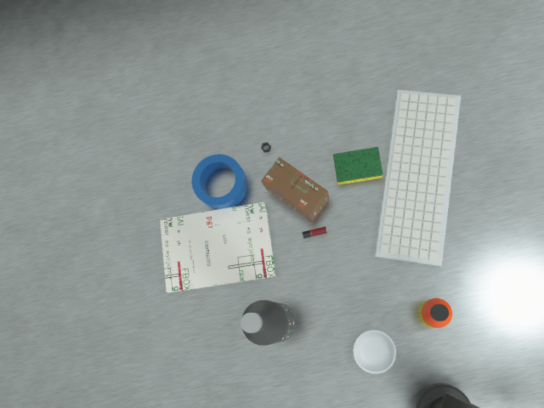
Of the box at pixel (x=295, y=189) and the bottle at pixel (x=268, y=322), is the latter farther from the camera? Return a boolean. False
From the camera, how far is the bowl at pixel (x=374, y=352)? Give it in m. 1.071 metres.
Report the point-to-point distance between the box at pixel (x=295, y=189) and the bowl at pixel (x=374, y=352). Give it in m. 0.352 metres.
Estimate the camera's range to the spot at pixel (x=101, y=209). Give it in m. 1.224 metres.
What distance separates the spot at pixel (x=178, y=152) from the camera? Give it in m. 1.225 metres.
